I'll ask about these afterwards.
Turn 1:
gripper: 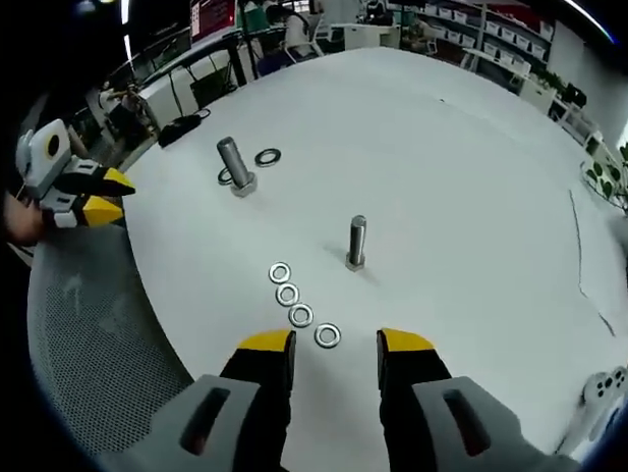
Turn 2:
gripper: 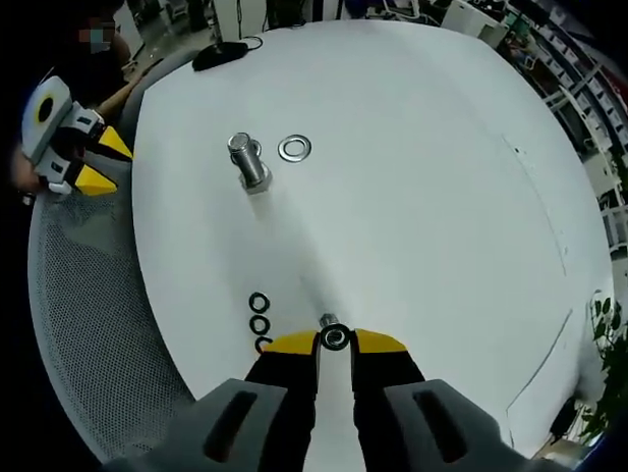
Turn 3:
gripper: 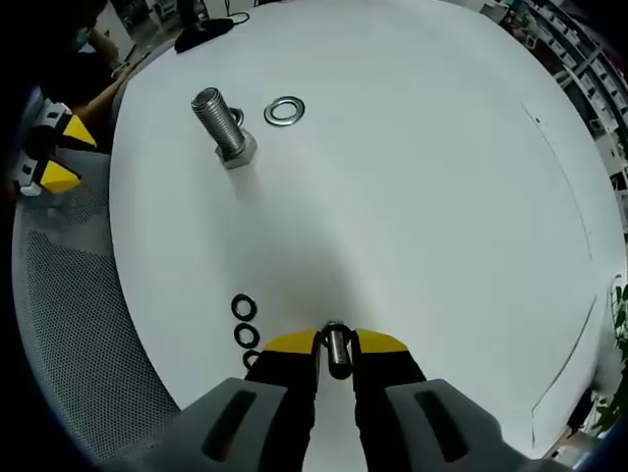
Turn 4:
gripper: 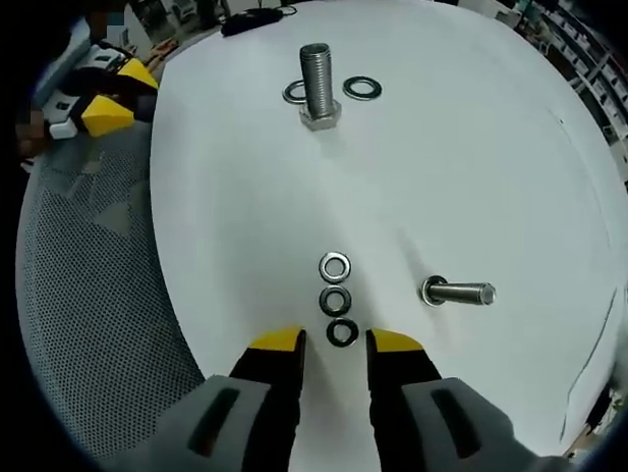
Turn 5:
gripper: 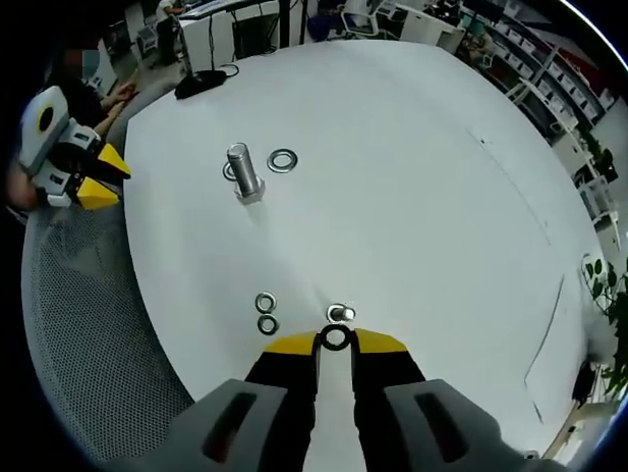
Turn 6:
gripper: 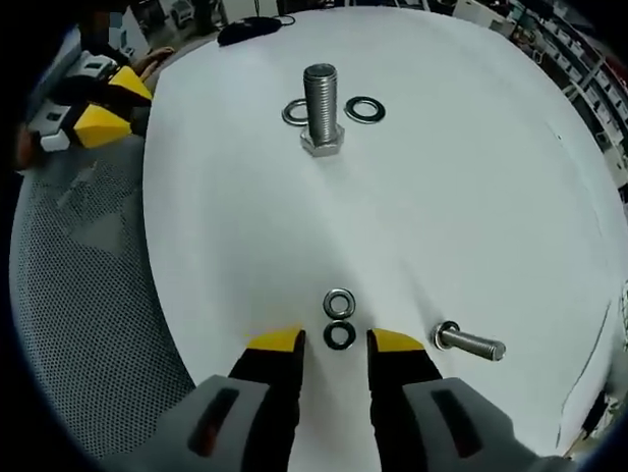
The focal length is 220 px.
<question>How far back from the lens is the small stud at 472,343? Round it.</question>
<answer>Around 8 cm.</answer>
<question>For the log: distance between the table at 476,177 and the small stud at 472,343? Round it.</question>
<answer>Around 14 cm.</answer>
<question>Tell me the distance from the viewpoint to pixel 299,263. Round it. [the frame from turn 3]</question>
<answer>Around 14 cm.</answer>
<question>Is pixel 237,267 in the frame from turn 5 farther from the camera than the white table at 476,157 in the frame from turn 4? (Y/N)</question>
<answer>Y.</answer>
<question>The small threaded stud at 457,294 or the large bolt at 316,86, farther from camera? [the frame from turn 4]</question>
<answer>The large bolt.</answer>
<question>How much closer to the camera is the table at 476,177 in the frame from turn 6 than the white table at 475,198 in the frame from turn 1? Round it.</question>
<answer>5 cm.</answer>
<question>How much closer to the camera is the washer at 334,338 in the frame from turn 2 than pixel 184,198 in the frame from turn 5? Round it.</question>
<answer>11 cm.</answer>
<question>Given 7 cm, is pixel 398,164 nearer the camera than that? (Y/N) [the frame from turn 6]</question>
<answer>N.</answer>
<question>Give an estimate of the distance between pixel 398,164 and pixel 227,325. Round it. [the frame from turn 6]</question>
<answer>Around 17 cm.</answer>
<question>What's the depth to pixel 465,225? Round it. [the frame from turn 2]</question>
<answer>Around 20 cm.</answer>
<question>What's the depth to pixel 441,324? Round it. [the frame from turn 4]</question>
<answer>Around 12 cm.</answer>
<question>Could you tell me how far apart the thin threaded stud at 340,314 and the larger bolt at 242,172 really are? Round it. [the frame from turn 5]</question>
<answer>Around 16 cm.</answer>
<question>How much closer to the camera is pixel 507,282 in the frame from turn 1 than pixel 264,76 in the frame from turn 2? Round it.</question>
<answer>12 cm.</answer>
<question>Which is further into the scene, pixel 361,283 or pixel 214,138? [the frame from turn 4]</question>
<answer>Pixel 214,138.</answer>
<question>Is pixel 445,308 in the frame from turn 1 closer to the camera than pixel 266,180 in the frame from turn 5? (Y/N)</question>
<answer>Y.</answer>
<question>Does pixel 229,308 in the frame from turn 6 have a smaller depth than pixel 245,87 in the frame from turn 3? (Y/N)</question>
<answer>Y.</answer>
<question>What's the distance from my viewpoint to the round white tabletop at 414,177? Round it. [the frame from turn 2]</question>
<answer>Around 21 cm.</answer>
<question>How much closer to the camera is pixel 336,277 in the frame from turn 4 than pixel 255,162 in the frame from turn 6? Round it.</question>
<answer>3 cm.</answer>
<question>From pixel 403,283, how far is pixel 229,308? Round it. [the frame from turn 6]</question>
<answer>Around 12 cm.</answer>
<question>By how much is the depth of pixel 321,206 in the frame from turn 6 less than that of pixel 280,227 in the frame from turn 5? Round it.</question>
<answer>7 cm.</answer>
